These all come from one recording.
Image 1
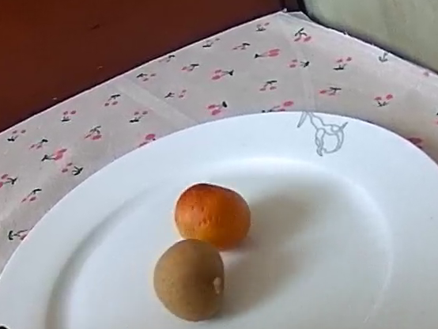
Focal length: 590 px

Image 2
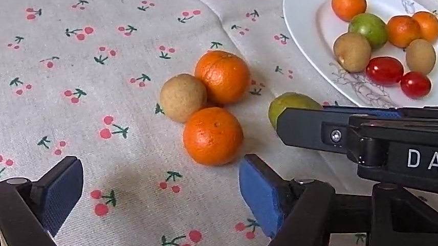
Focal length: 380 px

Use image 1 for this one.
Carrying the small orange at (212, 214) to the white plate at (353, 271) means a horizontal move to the right in the frame.
